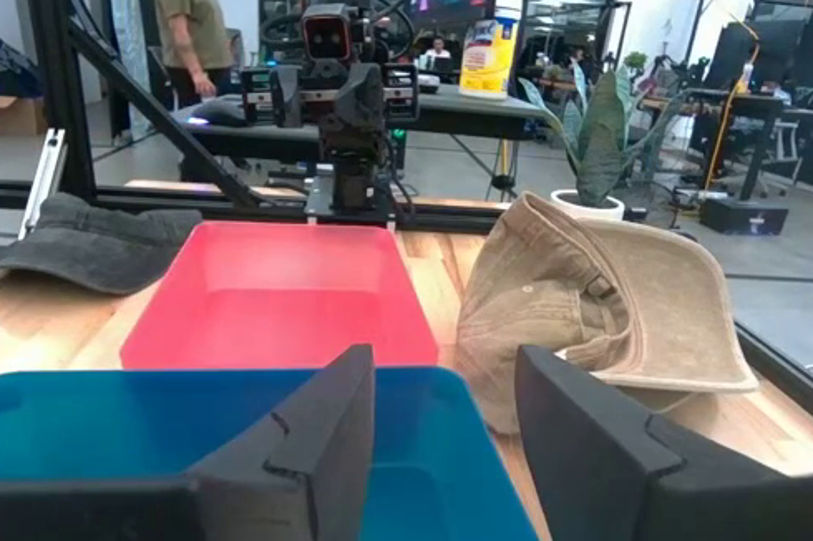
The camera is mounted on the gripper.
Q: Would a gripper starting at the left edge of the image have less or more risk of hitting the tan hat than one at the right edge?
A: less
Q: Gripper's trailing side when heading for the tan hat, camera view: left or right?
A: left
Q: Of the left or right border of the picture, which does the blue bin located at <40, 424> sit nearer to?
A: left
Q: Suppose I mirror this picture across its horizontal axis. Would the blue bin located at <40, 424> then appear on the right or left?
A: left
